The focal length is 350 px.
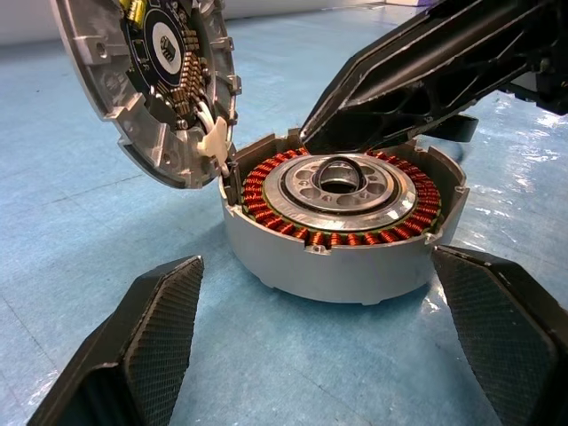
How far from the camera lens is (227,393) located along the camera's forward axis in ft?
0.336

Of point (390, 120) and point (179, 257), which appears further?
point (179, 257)

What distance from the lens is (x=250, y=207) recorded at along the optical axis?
131 mm

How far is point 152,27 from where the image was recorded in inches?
4.26

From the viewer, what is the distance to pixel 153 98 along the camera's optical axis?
0.104 metres

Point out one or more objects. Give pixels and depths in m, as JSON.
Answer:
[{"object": "motor housing", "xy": [342, 227], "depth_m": 0.118}]

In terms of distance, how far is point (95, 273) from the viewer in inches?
5.57

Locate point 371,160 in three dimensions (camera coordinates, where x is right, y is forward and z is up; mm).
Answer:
(39, 156, 24)

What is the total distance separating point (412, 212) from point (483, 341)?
58 millimetres

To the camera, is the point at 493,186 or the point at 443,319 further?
the point at 493,186

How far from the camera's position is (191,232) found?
16.3cm

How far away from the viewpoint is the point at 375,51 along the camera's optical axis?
0.343 feet

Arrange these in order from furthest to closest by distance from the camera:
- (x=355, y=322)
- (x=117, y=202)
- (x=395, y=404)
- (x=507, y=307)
(x=117, y=202) → (x=355, y=322) → (x=395, y=404) → (x=507, y=307)

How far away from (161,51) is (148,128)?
0.034 m

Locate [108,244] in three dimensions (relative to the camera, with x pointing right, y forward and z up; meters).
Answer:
(-0.078, 0.156, -0.013)

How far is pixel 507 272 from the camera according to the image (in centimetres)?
7.4

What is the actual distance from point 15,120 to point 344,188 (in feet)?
0.912

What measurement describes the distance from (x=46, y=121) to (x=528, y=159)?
0.352 meters
